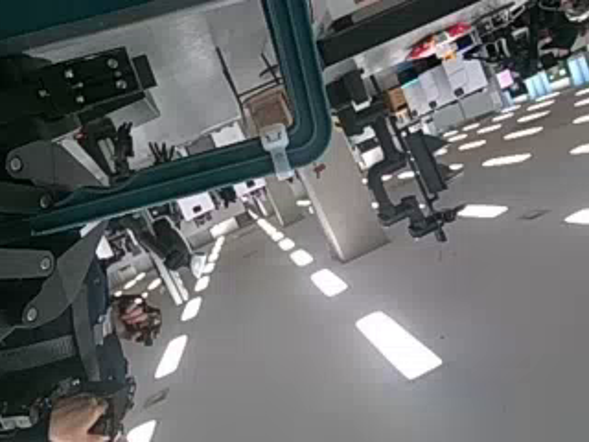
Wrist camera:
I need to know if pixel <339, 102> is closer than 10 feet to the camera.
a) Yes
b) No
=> a)
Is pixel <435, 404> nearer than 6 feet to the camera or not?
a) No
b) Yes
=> a)
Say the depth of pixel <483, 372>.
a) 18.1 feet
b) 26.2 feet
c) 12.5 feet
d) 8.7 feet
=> d)
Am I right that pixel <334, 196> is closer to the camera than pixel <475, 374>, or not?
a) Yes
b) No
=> b)
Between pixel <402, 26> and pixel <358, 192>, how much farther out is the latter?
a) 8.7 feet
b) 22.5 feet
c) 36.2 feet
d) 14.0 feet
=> d)
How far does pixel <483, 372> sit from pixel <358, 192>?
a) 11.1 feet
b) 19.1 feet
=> a)
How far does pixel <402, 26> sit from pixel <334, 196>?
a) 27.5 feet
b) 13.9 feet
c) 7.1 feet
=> b)
